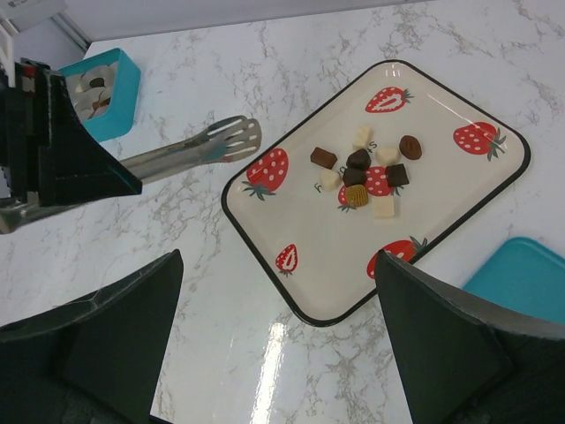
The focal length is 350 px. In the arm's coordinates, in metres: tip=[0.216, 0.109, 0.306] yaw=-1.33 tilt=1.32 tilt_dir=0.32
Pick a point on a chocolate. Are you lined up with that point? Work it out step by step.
Chocolate: pixel (320, 156)
Where the gripper would land, going straight down: (358, 333)
Error right in the image ≈ -0.026 m
Error up in the image ≈ 0.241 m
Image right, in the arm's axes = (cos(yaw), sin(yaw)) = (cos(-1.33), sin(-1.33)) = (0.238, -0.971)
Image up, in the arm's axes = (-sin(yaw), cos(yaw)) = (0.971, 0.238)
Move = error right × image right + error up × image up = -0.026 × (0.238, -0.971) + 0.241 × (0.971, 0.238) = (0.228, 0.083) m
Goal = tip + move = (0.216, 0.109) + (0.228, 0.083) = (0.444, 0.192) m
Distance to move = √(0.228² + 0.083²) = 0.243 m
Lined up (within 0.02 m)? 0.243 ≥ 0.02, so no
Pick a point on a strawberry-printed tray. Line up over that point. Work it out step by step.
Strawberry-printed tray: pixel (316, 245)
Where the gripper would land, going straight down: (358, 333)
Error right in the image ≈ -0.043 m
Error up in the image ≈ 0.114 m
Image right, in the arm's axes = (cos(yaw), sin(yaw)) = (cos(-1.33), sin(-1.33)) = (0.238, -0.971)
Image up, in the arm's axes = (-sin(yaw), cos(yaw)) = (0.971, 0.238)
Move = error right × image right + error up × image up = -0.043 × (0.238, -0.971) + 0.114 × (0.971, 0.238) = (0.100, 0.069) m
Goal = tip + move = (0.216, 0.109) + (0.100, 0.069) = (0.316, 0.178) m
Distance to move = √(0.100² + 0.069²) = 0.121 m
Lined up before the move (within 0.02 m)? 0.121 ≥ 0.02, so no
